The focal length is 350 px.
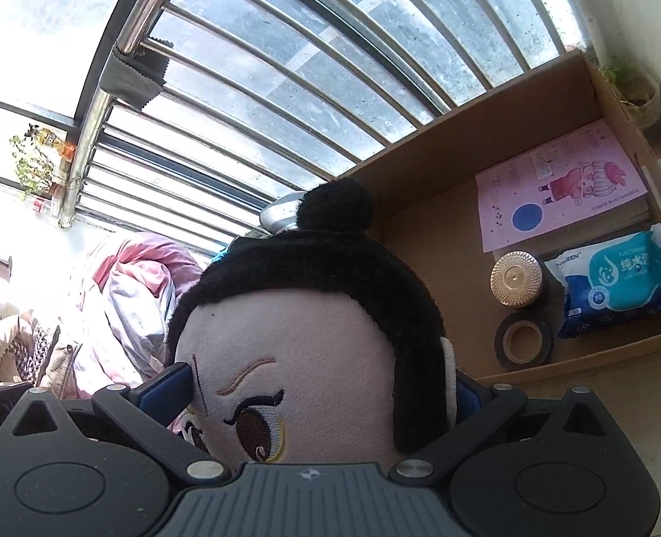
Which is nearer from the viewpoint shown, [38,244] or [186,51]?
[186,51]

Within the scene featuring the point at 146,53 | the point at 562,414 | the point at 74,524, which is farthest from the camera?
the point at 146,53

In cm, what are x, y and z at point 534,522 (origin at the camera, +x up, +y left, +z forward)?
(-3.8, -3.2, 3.9)

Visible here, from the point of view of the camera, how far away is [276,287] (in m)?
0.113

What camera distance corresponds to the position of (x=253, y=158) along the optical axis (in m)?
1.016

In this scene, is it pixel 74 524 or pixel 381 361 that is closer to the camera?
pixel 74 524

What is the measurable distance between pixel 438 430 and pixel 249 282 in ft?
0.240

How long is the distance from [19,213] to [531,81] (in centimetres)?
170.2

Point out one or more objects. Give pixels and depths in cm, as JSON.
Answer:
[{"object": "gold-lidded round jar", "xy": [518, 279], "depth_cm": 31.7}, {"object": "pink printed card", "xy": [558, 188], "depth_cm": 31.8}, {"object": "open cardboard box", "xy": [453, 169], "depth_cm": 42.0}]

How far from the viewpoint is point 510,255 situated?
325 millimetres

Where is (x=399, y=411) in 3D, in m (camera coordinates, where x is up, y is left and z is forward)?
(-0.041, -0.020, 0.097)

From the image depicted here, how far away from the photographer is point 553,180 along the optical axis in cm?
32.7

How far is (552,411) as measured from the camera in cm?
7.5

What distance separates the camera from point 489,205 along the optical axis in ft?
1.244

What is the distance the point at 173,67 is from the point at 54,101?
50.2 cm

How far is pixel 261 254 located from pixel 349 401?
0.053 metres

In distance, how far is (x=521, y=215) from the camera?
340mm

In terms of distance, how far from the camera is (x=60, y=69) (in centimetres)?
72.2
